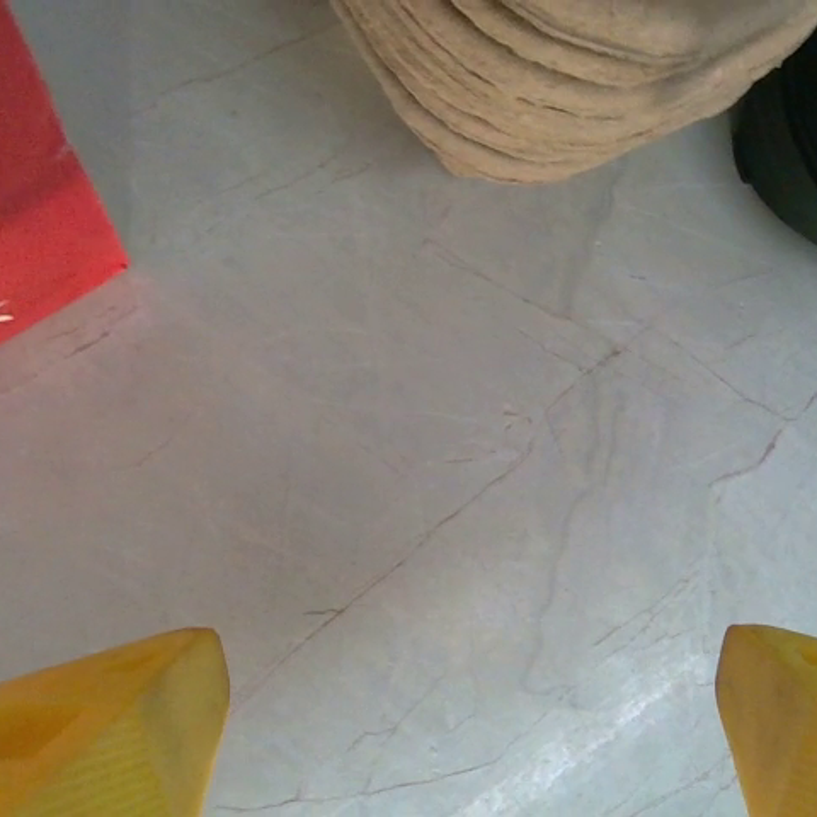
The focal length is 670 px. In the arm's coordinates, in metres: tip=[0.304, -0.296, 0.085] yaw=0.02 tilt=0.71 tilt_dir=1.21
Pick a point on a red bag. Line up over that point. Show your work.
Red bag: at (22, 237)
Where the gripper would land: (384, 618)
Gap right in the image ≈ -0.069 m
Gap up in the image ≈ 0.067 m
Image right, in the arm's axes = (cos(yaw), sin(yaw)) = (cos(0.02), sin(0.02)) = (1.000, 0.020)
Image up, in the arm's axes = (-sin(yaw), cos(yaw)) = (-0.020, 1.000)
Move = gap right · image right + gap up · image up = -0.069 · (1.000, 0.020) + 0.067 · (-0.020, 1.000) = (-0.070, 0.066) m
Target = tip + move = (0.304, -0.296) + (-0.070, 0.066) = (0.234, -0.230) m
Length of the move = √((-0.070)² + 0.066²) = 0.096 m
Lined up before the move (within 0.02 m)? 0.096 ≥ 0.02, so no
